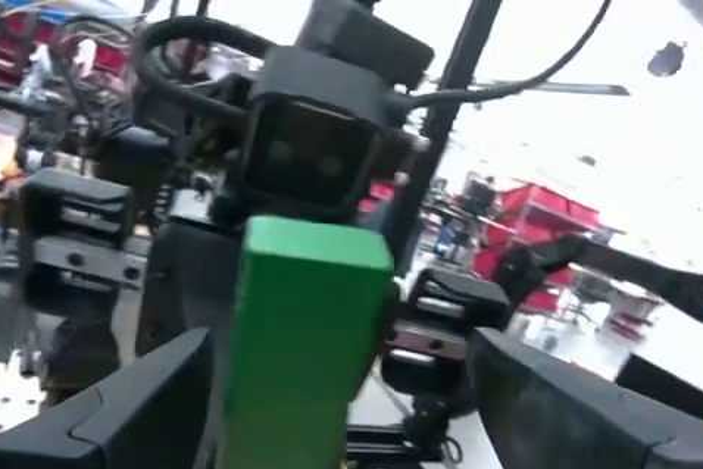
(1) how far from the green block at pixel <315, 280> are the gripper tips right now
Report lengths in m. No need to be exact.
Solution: approx. 0.03 metres
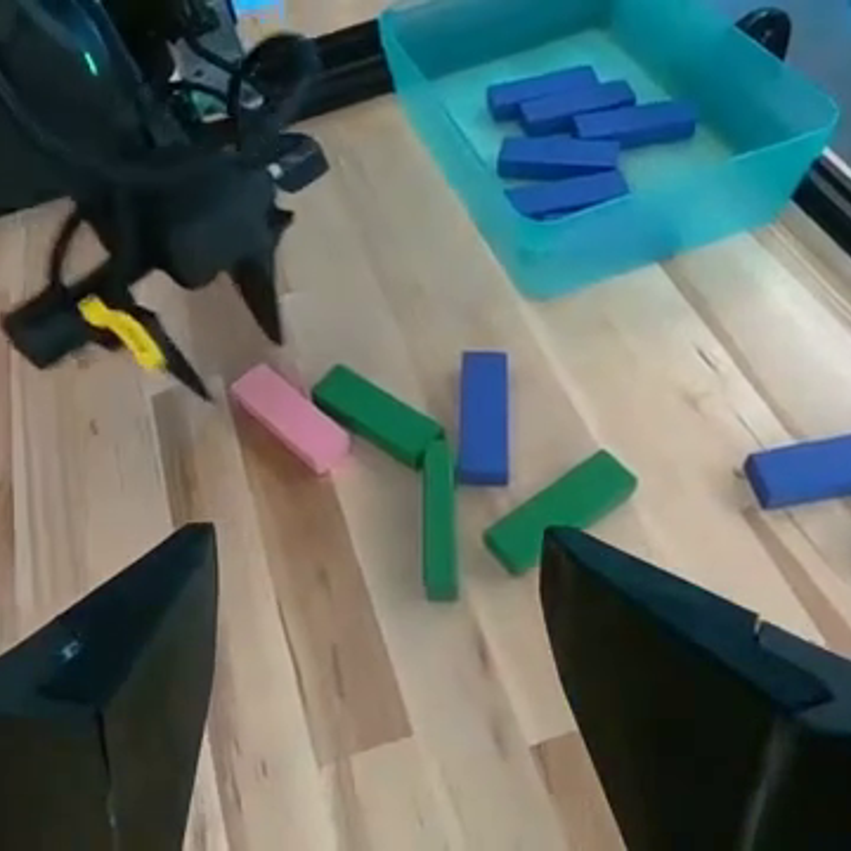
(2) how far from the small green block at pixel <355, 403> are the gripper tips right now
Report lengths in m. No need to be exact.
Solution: approx. 0.31 metres
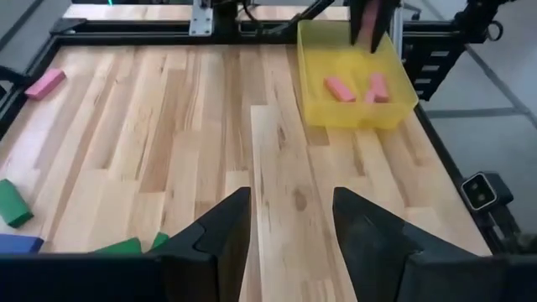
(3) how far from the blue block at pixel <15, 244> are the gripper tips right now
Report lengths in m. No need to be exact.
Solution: approx. 0.40 metres
